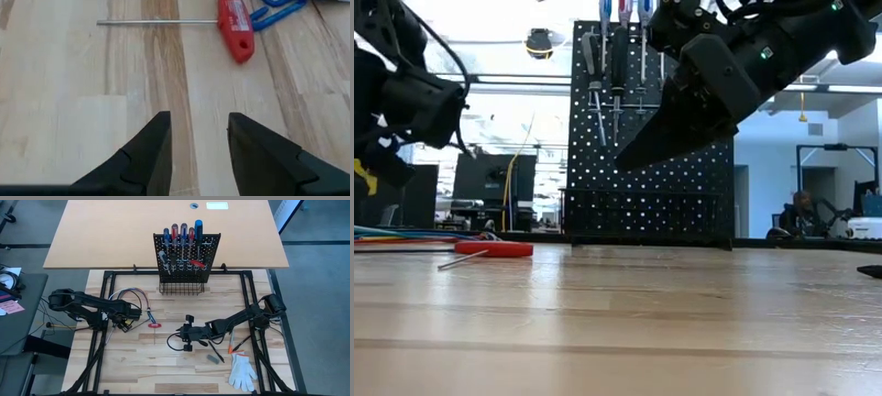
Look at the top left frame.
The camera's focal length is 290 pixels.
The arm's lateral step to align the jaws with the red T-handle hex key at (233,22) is 1.5 in right.
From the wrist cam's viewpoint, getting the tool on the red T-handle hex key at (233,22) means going up.
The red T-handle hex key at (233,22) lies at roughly 9.4 in from the camera.
